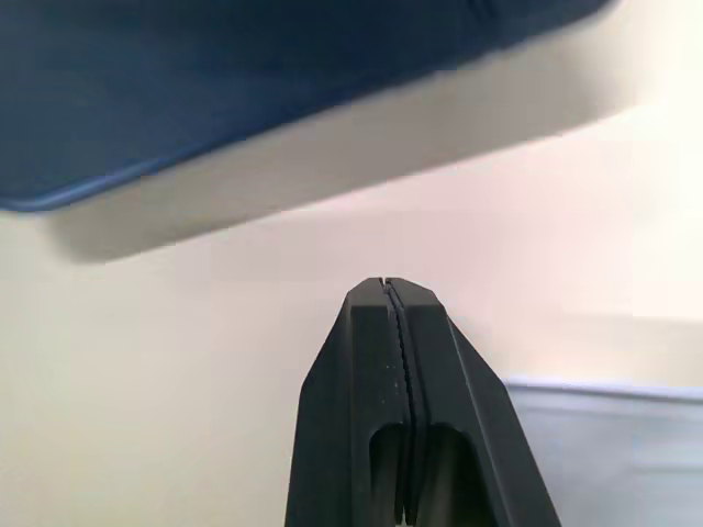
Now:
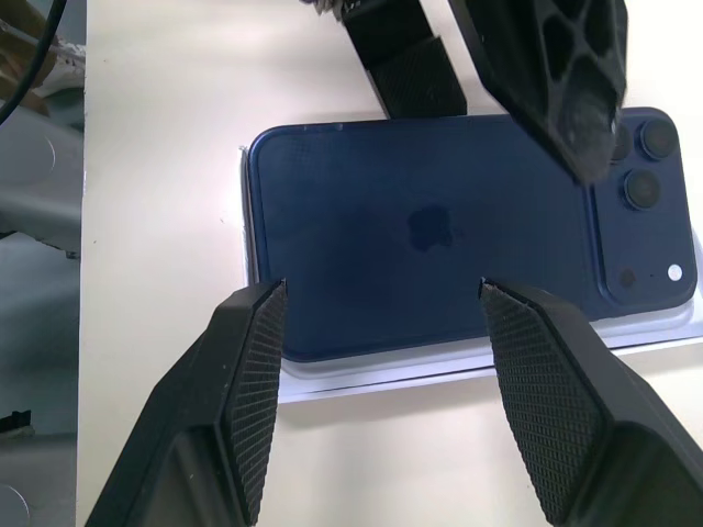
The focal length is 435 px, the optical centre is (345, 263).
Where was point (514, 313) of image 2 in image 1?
on the gripper
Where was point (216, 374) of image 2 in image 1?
on the gripper
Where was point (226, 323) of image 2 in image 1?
on the gripper
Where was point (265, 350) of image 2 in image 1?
on the gripper
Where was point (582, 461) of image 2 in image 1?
on the gripper
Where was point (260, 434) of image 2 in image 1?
on the gripper
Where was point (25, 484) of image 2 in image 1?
out of view
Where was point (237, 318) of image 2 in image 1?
on the gripper
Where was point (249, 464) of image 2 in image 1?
on the gripper
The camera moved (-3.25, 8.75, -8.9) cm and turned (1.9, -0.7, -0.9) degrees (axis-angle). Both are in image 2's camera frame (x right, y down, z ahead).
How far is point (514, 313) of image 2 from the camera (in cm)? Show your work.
In image 1: it moves with the camera, so can't triangulate
Depth by eye: about 8.4 cm
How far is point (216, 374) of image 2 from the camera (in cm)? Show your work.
In image 1: it moves with the camera, so can't triangulate
Depth by eye: about 6.4 cm
